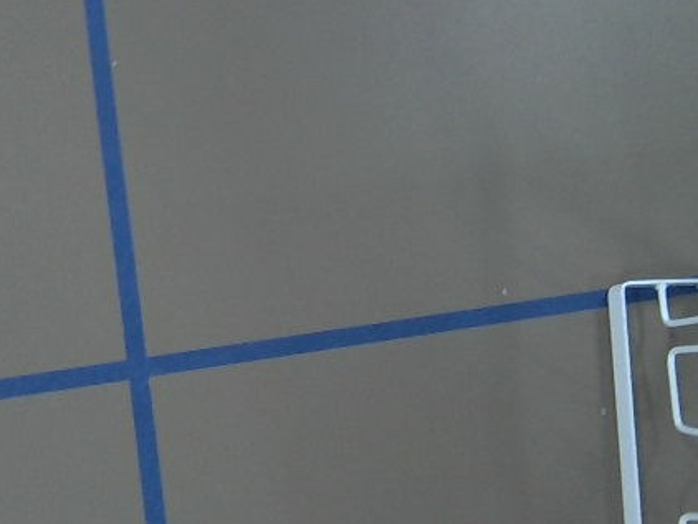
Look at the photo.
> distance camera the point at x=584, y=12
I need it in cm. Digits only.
47.2
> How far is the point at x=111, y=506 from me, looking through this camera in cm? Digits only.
37.2
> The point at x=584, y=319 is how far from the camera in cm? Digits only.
43.8
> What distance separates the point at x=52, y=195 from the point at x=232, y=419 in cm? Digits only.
14.8
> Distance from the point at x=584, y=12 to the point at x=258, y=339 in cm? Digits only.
27.5
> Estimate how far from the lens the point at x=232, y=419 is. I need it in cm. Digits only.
39.1
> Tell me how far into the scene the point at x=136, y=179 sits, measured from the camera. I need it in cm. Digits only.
40.2
